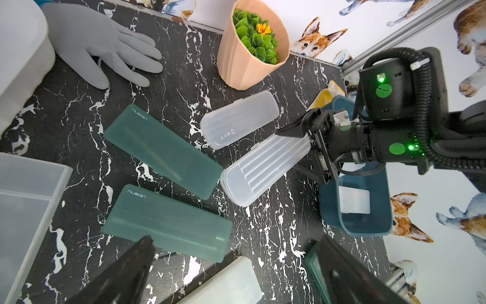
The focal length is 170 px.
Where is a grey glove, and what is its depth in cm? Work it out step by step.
Pixel: (85, 35)
Edges: (82, 77), (111, 19)
Apparent size = sqrt((111 - 82)^2 + (77 - 19)^2) = 65 px
Physical size: about 11.0 cm
Distance from the camera = focal length * physical size / apparent size = 170 * 11.0 / 65 = 28.8 cm
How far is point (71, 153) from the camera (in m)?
0.256
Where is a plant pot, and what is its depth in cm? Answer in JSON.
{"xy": [242, 70], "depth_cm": 33.9}
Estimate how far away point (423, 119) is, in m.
0.172
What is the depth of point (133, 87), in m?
0.316
